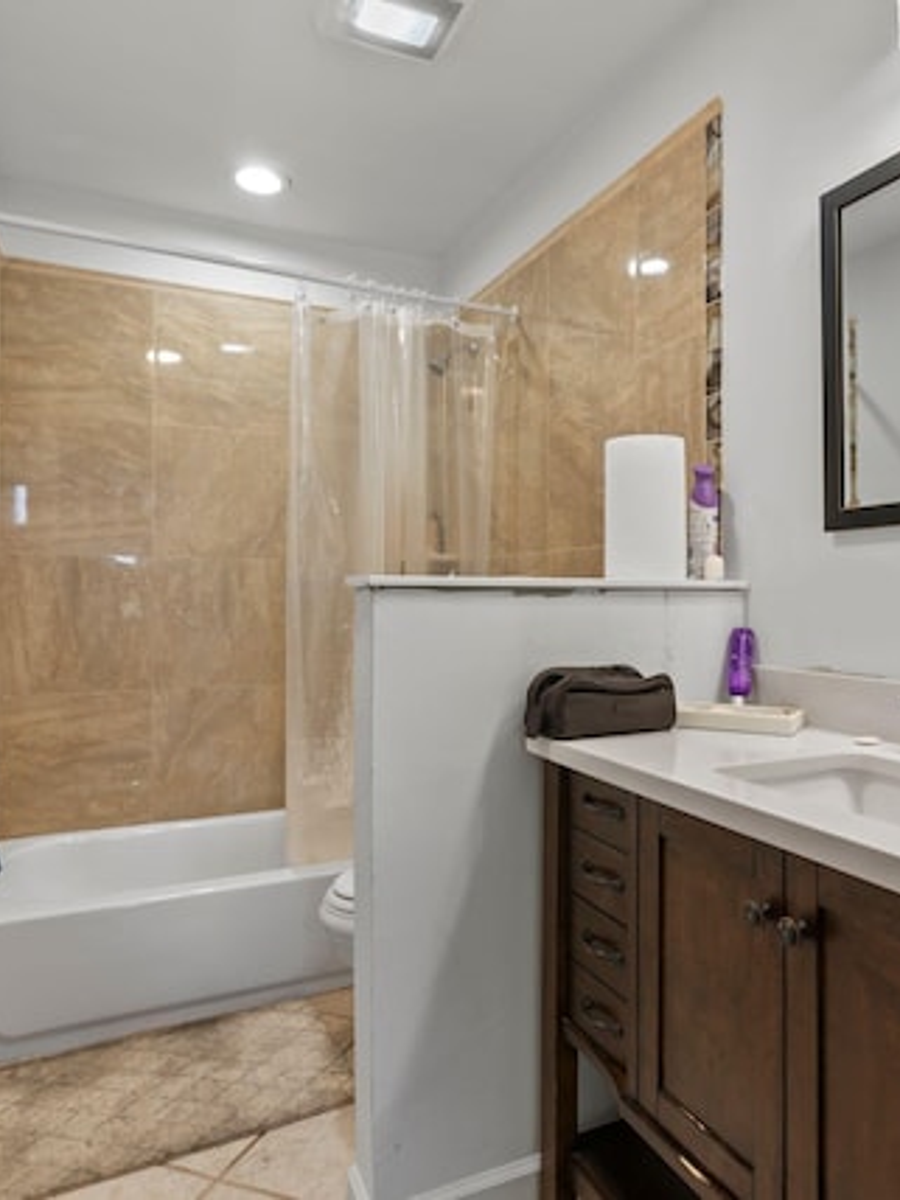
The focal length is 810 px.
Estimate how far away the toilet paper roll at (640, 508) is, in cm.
178.5
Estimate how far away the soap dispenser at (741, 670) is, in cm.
175.2
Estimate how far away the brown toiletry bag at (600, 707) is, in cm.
149.4
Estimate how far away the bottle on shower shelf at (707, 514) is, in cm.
183.6
